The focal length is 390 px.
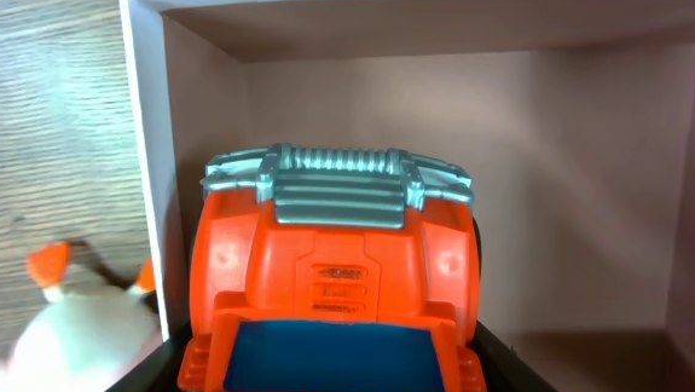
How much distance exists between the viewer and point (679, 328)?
18.5 centimetres

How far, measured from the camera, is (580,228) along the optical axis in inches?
6.88

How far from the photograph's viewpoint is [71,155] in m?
0.169

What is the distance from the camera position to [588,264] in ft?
0.584

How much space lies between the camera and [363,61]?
161 mm

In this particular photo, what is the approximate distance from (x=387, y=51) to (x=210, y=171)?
9.7 centimetres

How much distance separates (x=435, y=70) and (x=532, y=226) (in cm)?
8.0

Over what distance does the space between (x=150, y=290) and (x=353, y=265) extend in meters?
0.139

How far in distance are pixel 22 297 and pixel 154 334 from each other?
7.3 cm

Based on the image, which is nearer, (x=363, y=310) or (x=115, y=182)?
(x=363, y=310)

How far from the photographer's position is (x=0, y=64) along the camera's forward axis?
6.38 inches

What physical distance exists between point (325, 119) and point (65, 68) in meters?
0.113

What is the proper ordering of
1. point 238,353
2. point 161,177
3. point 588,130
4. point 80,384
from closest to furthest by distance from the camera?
1. point 238,353
2. point 161,177
3. point 80,384
4. point 588,130

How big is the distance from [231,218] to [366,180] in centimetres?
2.7

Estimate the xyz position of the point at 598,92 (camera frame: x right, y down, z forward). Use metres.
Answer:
(0.104, -0.043, 0.164)

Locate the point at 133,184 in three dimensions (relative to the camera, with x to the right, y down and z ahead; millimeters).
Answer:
(-96, -5, 172)

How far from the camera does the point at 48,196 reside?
0.566 ft

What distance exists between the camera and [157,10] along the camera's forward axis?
0.091m

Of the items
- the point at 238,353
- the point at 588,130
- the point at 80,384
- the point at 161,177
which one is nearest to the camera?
the point at 238,353

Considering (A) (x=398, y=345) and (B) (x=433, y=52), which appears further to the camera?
(B) (x=433, y=52)

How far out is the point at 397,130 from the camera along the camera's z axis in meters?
0.166

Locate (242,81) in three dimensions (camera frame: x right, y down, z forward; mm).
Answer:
(-43, -47, 160)

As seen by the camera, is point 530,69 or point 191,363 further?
point 530,69
